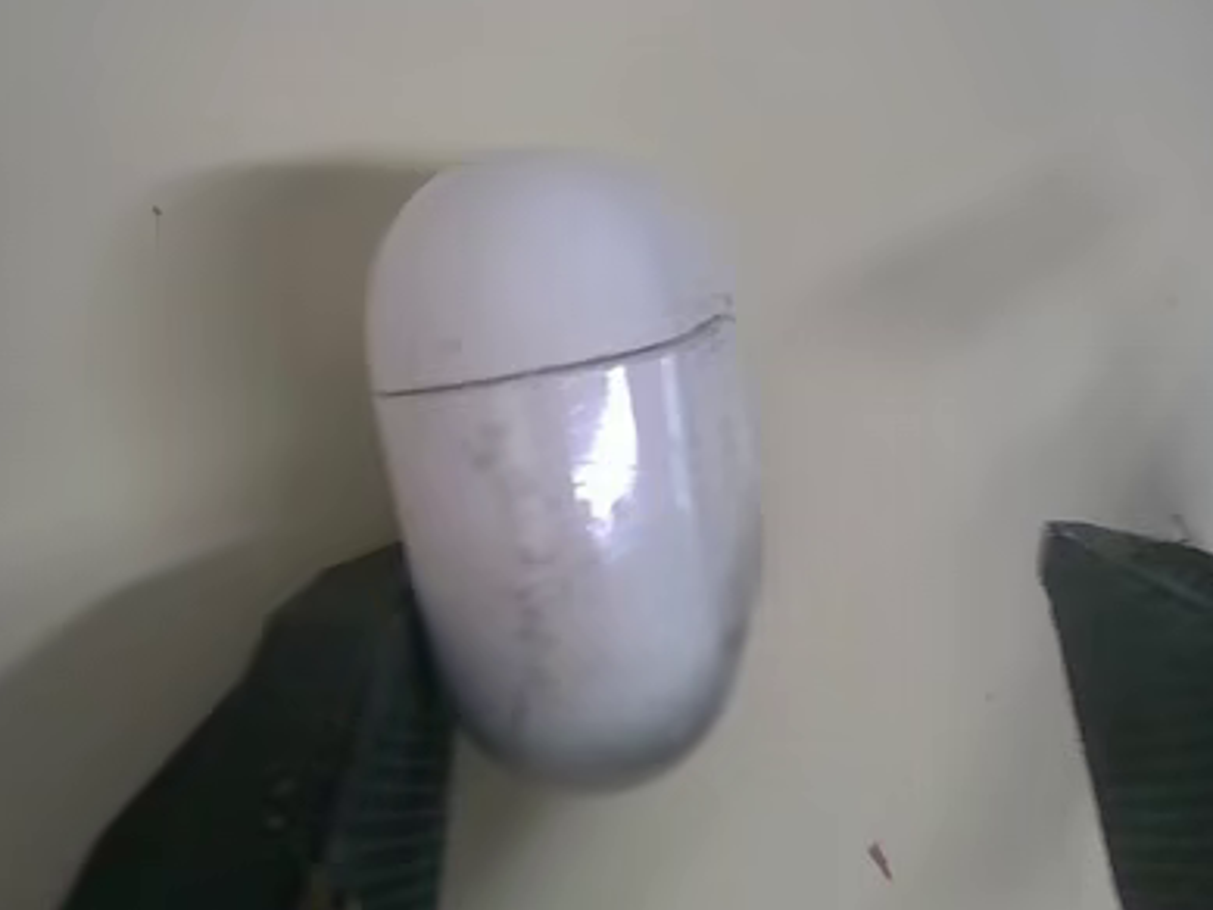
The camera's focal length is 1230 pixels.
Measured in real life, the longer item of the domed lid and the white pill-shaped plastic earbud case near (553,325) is the white pill-shaped plastic earbud case.
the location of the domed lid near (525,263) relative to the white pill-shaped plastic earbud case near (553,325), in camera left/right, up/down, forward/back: 2 millimeters left, 4 millimeters up and 1 millimeter forward
